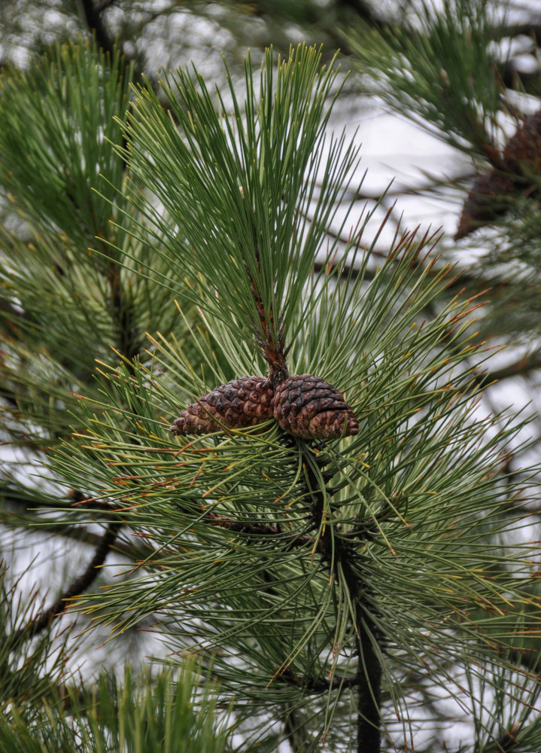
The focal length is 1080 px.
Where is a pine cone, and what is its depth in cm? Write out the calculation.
Pixel: (228, 407)
Edges: (171, 428), (272, 391)
Apparent size = √((272 − 171)² + (428 − 391)²) = 108 px
True size ≈ 8.5 cm
Distance = focal length × true size ÷ apparent size = 1080 × 8.5 ÷ 108 = 85.0 cm
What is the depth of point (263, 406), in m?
0.857
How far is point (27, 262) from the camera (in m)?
1.220
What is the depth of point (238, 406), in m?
0.852
